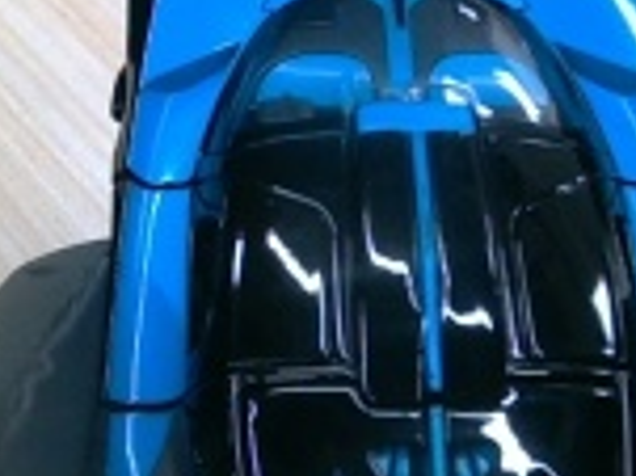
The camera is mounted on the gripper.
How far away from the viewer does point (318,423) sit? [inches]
3.0

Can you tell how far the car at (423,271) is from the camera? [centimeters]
7.8

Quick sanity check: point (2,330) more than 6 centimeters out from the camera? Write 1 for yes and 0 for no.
1

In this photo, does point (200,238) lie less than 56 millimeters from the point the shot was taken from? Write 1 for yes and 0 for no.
0

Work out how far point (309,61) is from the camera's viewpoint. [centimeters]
9.0

